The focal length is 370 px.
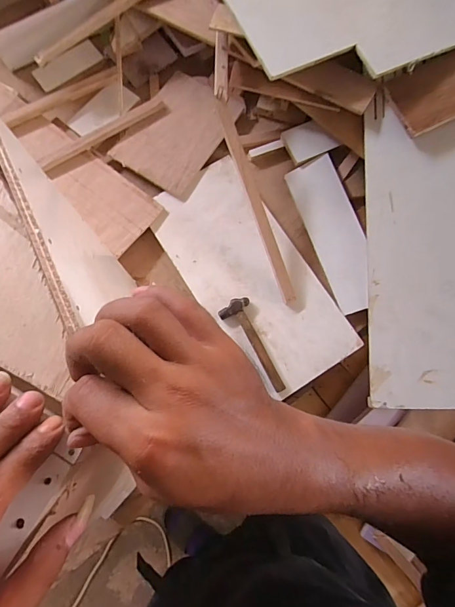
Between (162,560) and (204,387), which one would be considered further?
(162,560)

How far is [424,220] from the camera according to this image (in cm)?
68.7

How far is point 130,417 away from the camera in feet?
0.579

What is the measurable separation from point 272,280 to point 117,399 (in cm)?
56.6

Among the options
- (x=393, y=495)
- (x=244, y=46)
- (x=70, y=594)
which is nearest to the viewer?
(x=393, y=495)

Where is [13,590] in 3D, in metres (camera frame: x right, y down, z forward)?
(-0.110, 0.148, 0.193)

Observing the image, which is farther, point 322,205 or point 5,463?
point 322,205

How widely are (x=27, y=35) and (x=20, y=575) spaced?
953 mm

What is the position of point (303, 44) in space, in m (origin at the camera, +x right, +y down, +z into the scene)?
(0.134, -0.457, 0.662)

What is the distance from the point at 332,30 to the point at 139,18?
1.314 ft

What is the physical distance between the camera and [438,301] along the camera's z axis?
676 millimetres

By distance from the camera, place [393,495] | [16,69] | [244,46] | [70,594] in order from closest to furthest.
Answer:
[393,495], [244,46], [16,69], [70,594]

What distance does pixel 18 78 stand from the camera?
2.686ft

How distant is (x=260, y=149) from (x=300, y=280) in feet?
0.956

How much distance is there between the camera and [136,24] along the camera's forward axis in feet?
2.572

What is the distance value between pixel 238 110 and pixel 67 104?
0.364m

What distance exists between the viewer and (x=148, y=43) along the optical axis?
81.6 cm

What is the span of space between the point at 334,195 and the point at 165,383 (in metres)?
0.665

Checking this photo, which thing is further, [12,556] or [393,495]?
[393,495]

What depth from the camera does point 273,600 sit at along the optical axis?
366mm

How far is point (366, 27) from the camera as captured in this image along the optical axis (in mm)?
683

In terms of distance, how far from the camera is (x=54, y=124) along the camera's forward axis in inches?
30.80

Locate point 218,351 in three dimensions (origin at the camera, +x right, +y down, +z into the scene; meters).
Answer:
(-0.005, 0.026, 0.208)
